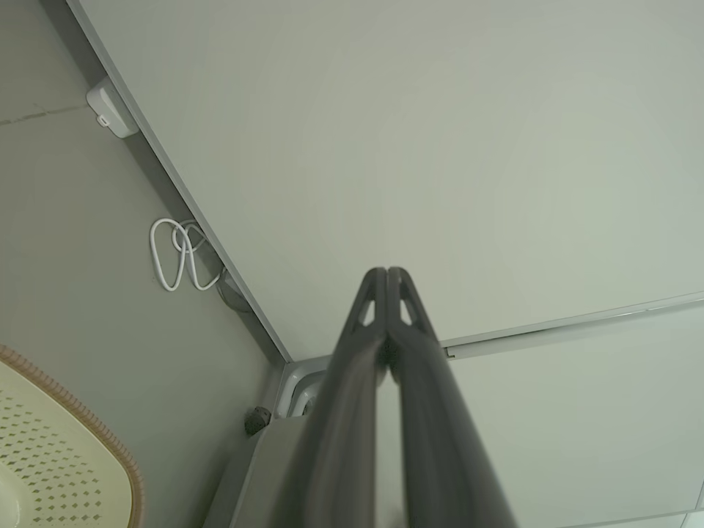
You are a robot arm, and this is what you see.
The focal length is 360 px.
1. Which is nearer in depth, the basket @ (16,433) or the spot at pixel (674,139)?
the basket @ (16,433)
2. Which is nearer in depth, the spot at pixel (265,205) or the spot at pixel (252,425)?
the spot at pixel (265,205)
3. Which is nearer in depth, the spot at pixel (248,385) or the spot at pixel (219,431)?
the spot at pixel (219,431)
